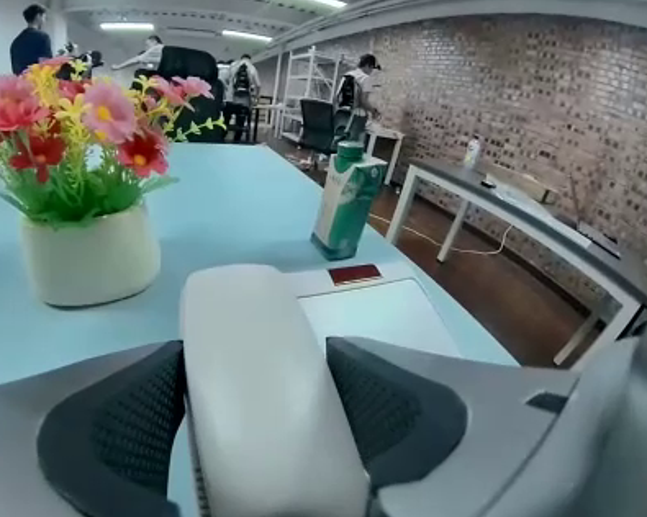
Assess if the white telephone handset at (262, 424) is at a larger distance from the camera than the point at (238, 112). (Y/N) N
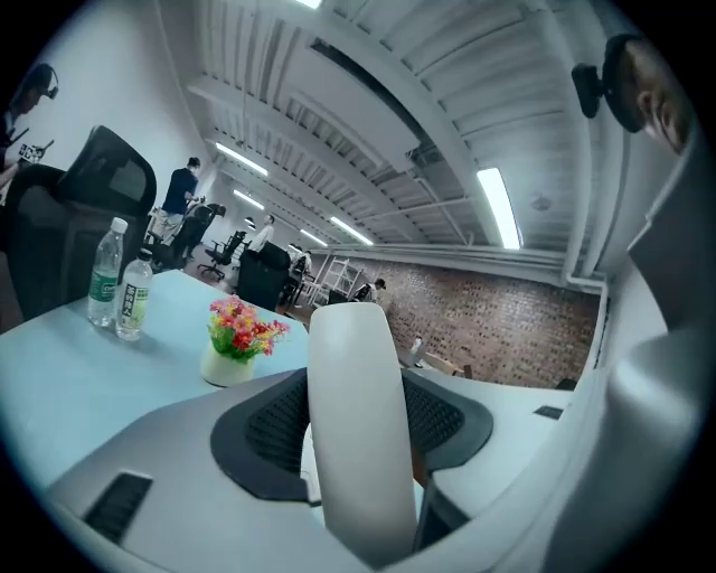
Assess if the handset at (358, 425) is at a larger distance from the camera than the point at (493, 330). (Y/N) N
